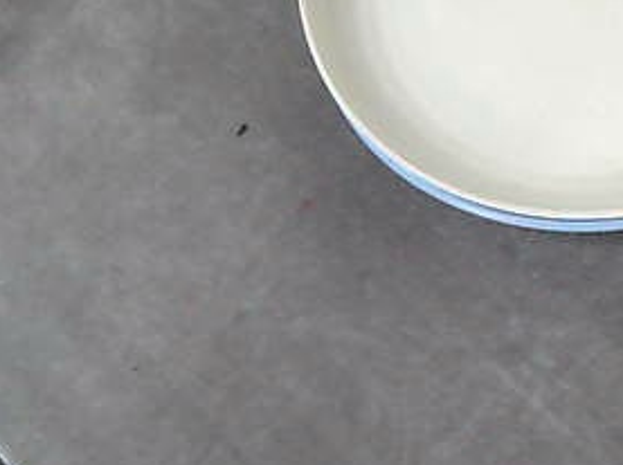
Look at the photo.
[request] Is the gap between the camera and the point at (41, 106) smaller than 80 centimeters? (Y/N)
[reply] Y
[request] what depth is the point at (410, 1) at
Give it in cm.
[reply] about 37.5 centimeters
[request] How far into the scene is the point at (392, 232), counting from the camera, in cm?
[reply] about 35.5 centimeters
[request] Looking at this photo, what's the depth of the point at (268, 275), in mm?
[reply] about 364 millimeters
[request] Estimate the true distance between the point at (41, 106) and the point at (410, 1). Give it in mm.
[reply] about 159 millimeters
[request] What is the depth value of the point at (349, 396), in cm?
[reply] about 33.8 centimeters
